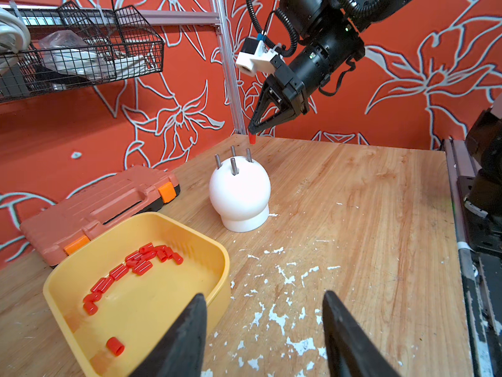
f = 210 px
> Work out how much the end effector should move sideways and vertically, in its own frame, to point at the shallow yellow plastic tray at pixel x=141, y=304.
It's 17.3 cm left and 19.6 cm down.
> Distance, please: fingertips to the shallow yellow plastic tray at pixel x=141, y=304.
My estimate: 29.5 cm.
